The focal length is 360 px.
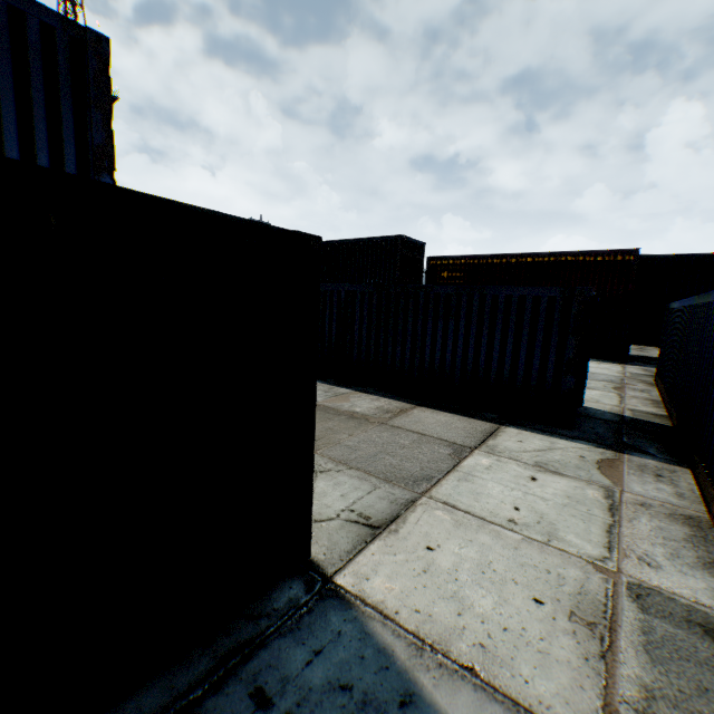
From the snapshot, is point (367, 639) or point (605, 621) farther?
point (605, 621)

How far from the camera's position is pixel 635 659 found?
261cm

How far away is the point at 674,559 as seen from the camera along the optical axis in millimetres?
3715

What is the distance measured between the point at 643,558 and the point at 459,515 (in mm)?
1848

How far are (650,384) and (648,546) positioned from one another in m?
12.2

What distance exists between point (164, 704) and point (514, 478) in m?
4.75

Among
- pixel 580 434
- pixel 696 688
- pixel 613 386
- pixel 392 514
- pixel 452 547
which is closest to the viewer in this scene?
pixel 696 688

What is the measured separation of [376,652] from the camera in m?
2.57

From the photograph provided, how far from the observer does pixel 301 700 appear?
2.24 metres

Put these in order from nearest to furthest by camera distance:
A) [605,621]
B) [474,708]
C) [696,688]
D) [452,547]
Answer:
[474,708] → [696,688] → [605,621] → [452,547]

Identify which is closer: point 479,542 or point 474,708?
point 474,708

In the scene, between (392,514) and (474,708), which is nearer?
(474,708)

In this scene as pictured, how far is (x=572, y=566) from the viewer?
3.54 metres

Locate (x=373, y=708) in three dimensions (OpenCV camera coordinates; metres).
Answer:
(0.10, 2.18, 2.21)

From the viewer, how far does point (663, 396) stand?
1084 cm

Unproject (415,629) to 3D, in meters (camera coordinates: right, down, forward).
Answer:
(0.45, 2.11, 2.76)

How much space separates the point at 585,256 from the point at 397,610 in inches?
898

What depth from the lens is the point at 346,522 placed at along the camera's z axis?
405 centimetres

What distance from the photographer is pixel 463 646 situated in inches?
104

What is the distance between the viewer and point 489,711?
2.23 metres

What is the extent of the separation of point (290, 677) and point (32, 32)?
7494mm

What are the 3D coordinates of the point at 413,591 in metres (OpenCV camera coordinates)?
(0.49, 2.05, 3.12)

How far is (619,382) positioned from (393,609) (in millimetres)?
14270
